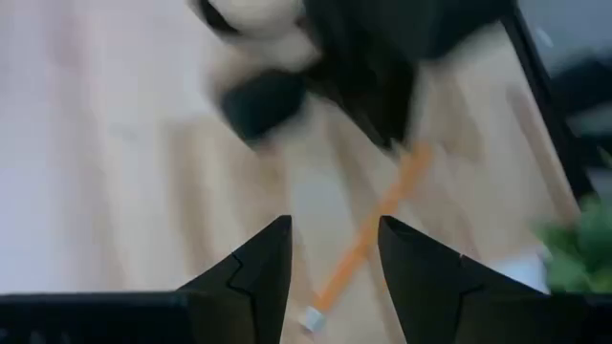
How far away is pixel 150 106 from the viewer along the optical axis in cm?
25.7

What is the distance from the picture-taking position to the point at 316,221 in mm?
247

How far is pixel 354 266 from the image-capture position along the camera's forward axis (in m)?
0.24

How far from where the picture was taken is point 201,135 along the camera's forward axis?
0.838ft

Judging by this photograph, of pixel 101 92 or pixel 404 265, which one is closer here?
pixel 404 265

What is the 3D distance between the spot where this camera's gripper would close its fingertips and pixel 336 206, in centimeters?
14.1

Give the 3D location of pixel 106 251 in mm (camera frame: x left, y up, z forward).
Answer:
(154, -59, 234)

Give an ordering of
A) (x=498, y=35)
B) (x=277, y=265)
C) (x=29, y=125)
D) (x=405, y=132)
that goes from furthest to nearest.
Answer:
(x=498, y=35), (x=29, y=125), (x=405, y=132), (x=277, y=265)

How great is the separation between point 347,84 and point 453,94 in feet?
0.50

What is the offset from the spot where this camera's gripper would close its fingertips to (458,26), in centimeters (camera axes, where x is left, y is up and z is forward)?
(-4.7, 7.5, 0.7)

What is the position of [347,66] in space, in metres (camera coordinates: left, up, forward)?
(-0.021, 0.059, 0.168)

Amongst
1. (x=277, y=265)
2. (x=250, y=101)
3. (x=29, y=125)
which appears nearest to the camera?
(x=277, y=265)

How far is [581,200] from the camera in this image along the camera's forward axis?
0.861 ft

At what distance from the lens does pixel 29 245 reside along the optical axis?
9.14 inches

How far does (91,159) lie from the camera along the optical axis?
247 millimetres

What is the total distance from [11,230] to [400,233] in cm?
29.2

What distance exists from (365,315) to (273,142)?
0.15 meters

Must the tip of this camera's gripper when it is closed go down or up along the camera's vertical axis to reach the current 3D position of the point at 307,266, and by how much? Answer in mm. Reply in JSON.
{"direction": "down", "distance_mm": 52}

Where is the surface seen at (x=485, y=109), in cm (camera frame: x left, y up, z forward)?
(-15.7, 5.8, 27.4)

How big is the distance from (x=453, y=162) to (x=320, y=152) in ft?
0.37

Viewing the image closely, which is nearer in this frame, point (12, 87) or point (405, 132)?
point (405, 132)

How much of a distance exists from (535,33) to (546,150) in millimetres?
114

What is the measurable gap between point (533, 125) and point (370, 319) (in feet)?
0.72

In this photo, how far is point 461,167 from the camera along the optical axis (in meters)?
0.26

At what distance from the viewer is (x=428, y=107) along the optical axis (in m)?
0.27

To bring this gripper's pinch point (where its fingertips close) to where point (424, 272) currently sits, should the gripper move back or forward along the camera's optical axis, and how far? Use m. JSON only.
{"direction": "back", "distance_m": 0.037}
